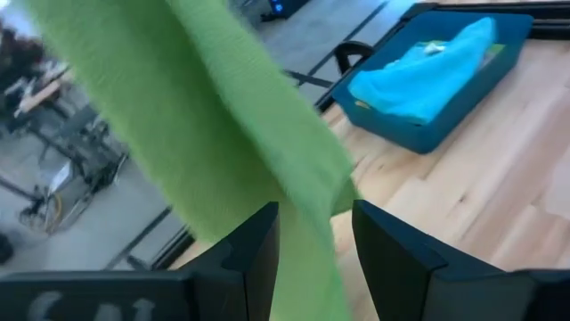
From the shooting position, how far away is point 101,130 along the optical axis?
2792 mm

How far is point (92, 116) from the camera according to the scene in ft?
8.526

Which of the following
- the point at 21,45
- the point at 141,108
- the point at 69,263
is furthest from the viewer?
the point at 21,45

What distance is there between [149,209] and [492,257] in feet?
7.448

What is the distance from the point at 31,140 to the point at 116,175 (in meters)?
1.032

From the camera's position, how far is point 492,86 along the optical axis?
1.415ft

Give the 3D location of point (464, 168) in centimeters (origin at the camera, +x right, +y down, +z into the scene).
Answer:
(23.3, 0.7, 37.8)

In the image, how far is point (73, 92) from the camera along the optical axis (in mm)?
2605

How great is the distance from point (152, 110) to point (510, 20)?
1.747ft

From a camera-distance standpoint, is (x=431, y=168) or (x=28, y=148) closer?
(x=431, y=168)

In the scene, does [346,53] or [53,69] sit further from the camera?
[53,69]

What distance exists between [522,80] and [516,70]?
2.6 cm

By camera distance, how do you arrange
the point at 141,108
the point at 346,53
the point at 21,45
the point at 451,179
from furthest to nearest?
the point at 21,45 → the point at 346,53 → the point at 451,179 → the point at 141,108

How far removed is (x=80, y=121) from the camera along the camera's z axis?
8.519 ft

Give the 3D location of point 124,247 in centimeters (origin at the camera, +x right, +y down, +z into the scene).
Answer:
(-115.6, 59.3, 202.3)

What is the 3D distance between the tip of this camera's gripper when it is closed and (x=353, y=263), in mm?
285

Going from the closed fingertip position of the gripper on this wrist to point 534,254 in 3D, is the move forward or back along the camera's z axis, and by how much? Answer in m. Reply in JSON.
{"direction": "forward", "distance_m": 0.180}

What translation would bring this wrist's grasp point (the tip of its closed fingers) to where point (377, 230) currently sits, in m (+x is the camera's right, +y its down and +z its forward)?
(0.015, 0.000, -0.028)

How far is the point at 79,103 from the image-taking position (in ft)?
8.780

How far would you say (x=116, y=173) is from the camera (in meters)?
2.757

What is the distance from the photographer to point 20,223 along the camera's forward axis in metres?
2.844

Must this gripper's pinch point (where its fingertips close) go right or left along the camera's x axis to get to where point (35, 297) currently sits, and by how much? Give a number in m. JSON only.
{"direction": "left", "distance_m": 0.042}

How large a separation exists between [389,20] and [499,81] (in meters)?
2.263

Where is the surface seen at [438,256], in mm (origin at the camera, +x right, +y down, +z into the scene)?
(33, 20, 63)

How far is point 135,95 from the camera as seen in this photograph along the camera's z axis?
12.0 cm

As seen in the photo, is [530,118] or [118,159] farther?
[118,159]

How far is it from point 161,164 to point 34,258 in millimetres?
3232
